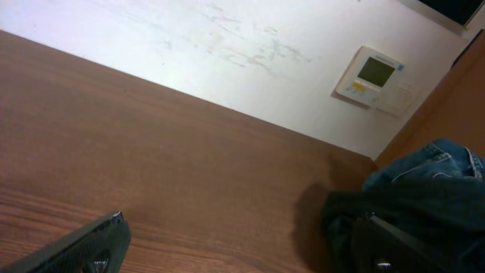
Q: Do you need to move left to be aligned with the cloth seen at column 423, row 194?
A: no
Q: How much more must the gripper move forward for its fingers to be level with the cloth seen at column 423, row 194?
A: 16.3 cm
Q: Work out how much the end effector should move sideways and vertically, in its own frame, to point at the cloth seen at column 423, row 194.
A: right by 21.5 cm / down by 11.1 cm
